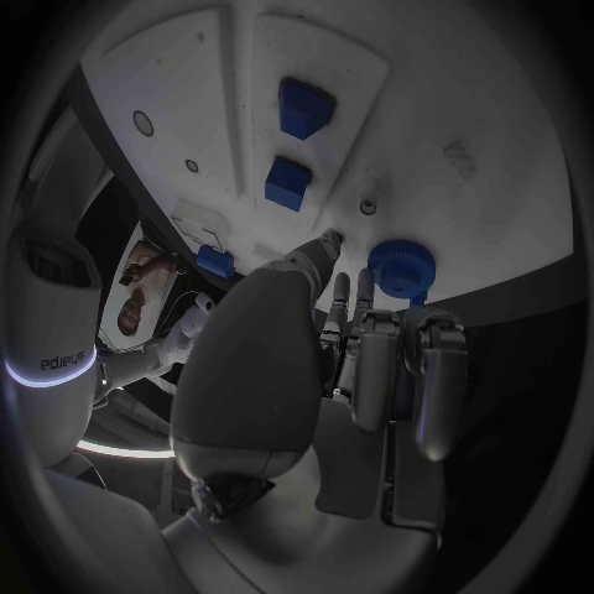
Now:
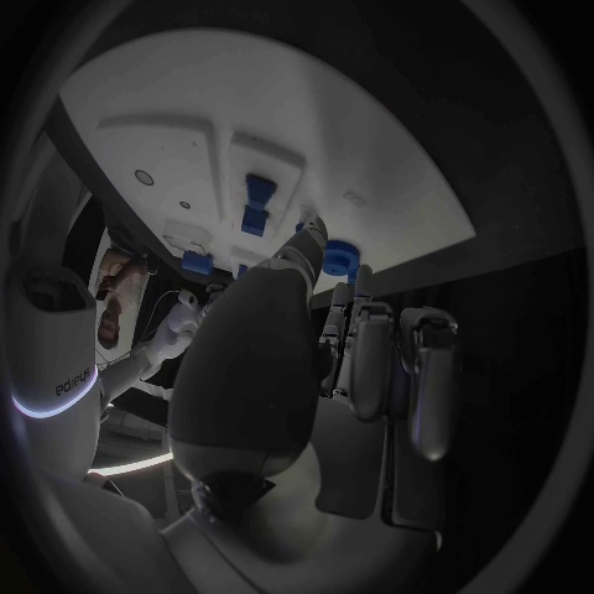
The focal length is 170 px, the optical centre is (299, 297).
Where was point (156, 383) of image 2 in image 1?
[168, 380]
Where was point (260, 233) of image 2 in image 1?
[296, 206]
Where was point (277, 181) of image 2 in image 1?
[338, 92]
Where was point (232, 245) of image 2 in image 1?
[255, 241]
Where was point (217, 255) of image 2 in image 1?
[237, 254]
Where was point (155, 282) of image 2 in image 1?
[181, 282]
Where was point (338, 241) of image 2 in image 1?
[411, 244]
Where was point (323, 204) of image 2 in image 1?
[406, 167]
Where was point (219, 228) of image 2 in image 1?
[239, 211]
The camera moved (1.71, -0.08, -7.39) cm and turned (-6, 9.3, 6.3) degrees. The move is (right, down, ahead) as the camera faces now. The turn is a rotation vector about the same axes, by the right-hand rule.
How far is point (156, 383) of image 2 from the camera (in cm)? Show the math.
In image 1: (168, 380)
Lens distortion: too large to triangulate
Depth by eye ≈ 117.5 cm
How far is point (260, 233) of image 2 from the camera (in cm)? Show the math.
In image 1: (296, 206)
Lens distortion: too large to triangulate
Depth by eye ≈ 15.7 cm
